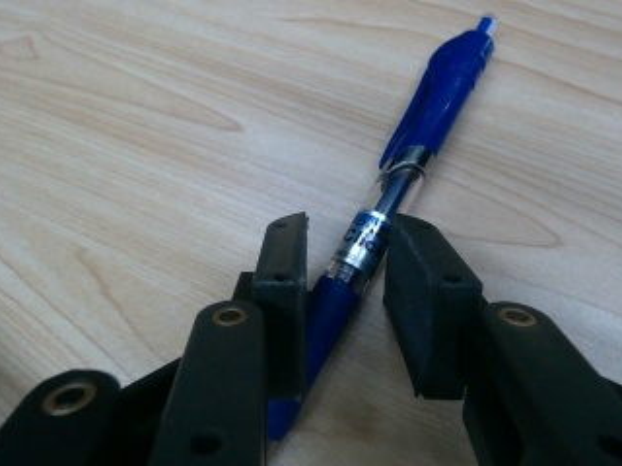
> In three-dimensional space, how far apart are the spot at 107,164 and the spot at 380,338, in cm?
10.3
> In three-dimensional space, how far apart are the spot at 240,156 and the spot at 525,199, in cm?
8.4
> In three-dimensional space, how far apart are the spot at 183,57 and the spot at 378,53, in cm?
6.9
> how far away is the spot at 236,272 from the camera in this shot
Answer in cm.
11.9
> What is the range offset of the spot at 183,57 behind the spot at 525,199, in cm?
3.5
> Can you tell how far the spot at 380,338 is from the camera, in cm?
10.8
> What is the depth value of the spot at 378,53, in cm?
14.1
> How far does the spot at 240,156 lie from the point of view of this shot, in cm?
13.3
